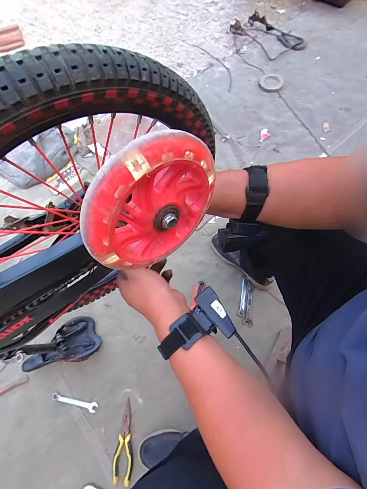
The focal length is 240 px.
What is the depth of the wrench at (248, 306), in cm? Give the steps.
Opposite edges: (248, 280), (247, 325)
Physical span across the view ≈ 15.5 cm
Span in the image = √((248 - 247)² + (325 - 280)²) = 45 px
Distance = focal length × physical span / span in the image = 240 × 15.5 / 45 = 82.7 cm
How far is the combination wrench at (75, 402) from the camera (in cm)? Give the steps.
Opposite edges: (51, 398), (97, 408)
Physical span across the view ≈ 14.3 cm
Span in the image = √((97 - 51)² + (408 - 398)²) = 47 px
Distance = focal length × physical span / span in the image = 240 × 14.3 / 47 = 73.0 cm
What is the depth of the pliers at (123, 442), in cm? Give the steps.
Opposite edges: (128, 397), (115, 485)
Physical span across the view ≈ 24.9 cm
Span in the image = √((128 - 115)² + (485 - 397)²) = 89 px
Distance = focal length × physical span / span in the image = 240 × 24.9 / 89 = 67.1 cm
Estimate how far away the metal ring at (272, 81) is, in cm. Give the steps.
Opposite edges: (258, 83), (284, 83)
Physical span across the view ≈ 13.5 cm
Span in the image = 284 - 258 = 26 px
Distance = focal length × physical span / span in the image = 240 × 13.5 / 26 = 124.6 cm
